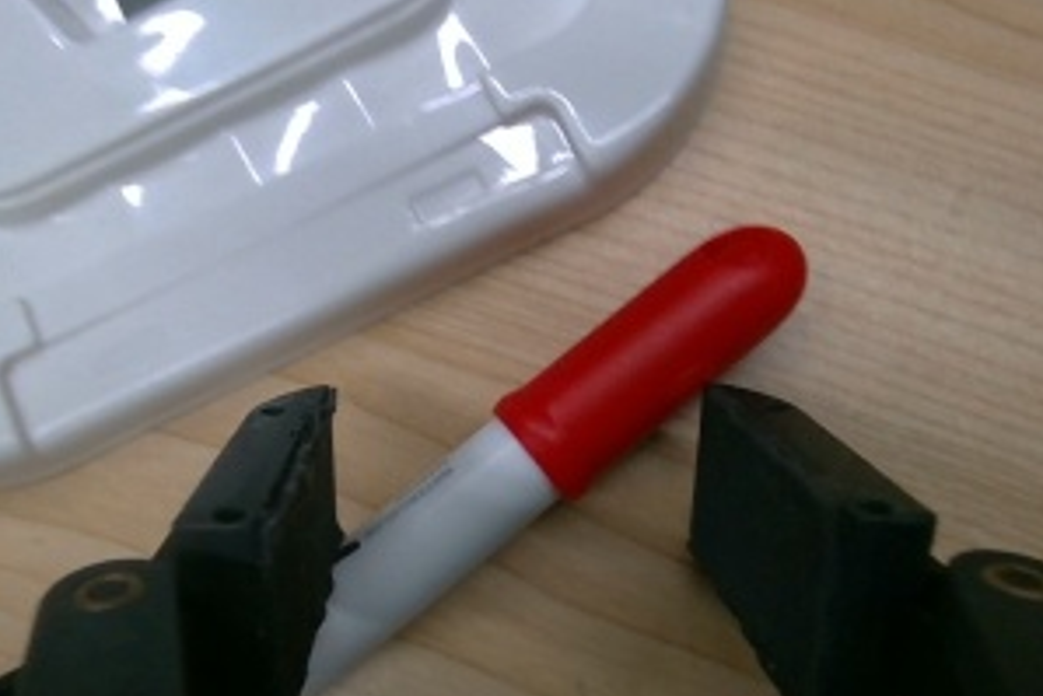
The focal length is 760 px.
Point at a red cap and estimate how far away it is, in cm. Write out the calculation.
Location: (705, 313)
Endpoints: (533, 453), (791, 238)
Span in pixels = sqrt((791 - 533)^2 + (453 - 238)^2) = 336 px
Actual span ≈ 4.8 cm
Distance = focal length * actual span / span in pixels = 760 * 4.8 / 336 = 10.9 cm
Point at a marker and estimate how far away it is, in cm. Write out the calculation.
Location: (572, 421)
Endpoints: (498, 402), (573, 499)
Span in pixels = sqrt((573 - 498)^2 + (499 - 402)^2) = 123 px
Actual span ≈ 1.7 cm
Distance = focal length * actual span / span in pixels = 760 * 1.7 / 123 = 10.5 cm
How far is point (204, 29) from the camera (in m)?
0.122
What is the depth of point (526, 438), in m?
0.101
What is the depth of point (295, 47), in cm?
12.0
